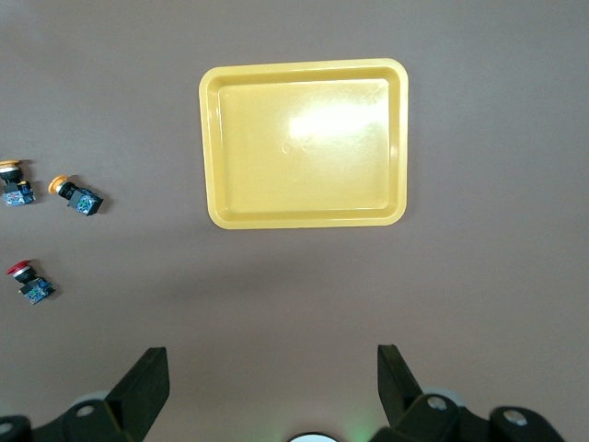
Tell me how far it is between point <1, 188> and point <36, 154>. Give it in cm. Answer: 9.8 cm
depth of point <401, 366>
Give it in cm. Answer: 12.9 cm
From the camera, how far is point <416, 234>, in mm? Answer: 620 mm
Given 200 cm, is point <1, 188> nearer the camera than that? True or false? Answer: true
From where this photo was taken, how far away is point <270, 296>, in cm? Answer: 65.6 cm
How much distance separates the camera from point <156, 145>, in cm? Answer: 62.0 cm
